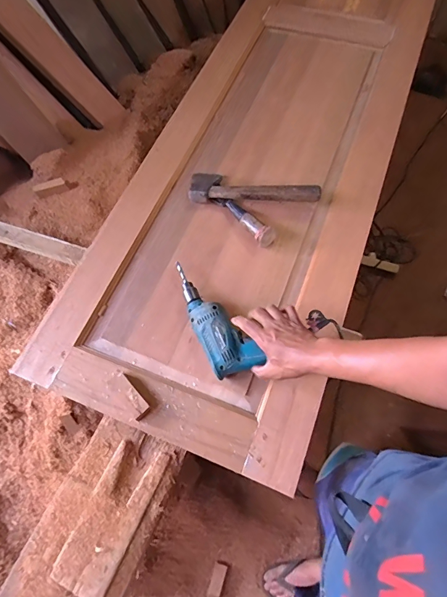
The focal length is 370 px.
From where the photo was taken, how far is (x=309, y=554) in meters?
1.236

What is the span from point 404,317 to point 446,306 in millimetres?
199

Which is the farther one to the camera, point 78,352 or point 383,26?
point 383,26

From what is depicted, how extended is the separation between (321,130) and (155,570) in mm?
1398

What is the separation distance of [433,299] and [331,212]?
1.082m

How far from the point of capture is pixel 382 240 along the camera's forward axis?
1694mm

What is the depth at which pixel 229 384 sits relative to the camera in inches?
29.11

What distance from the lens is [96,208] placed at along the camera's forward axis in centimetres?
102.8

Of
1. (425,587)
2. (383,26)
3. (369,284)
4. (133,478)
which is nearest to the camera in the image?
(425,587)

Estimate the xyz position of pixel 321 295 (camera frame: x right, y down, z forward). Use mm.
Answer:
(205, -7, 785)

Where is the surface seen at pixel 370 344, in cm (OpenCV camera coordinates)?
(21.1, 6.6, 54.0)

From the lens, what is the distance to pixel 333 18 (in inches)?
46.13

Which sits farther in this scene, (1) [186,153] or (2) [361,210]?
(1) [186,153]

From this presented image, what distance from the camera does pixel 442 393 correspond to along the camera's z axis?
45.8 cm

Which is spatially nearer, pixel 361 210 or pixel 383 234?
pixel 361 210

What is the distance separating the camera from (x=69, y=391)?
744 mm

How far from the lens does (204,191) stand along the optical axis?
899 millimetres

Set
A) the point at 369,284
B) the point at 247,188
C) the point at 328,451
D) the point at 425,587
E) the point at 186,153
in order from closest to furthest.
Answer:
1. the point at 425,587
2. the point at 247,188
3. the point at 186,153
4. the point at 328,451
5. the point at 369,284

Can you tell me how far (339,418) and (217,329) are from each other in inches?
37.55

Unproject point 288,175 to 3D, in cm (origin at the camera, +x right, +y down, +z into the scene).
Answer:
(16.6, -31.3, 95.5)

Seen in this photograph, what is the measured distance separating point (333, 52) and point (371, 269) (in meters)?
0.894

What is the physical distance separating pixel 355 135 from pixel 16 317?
1.057 meters

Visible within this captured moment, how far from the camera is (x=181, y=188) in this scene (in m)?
0.965
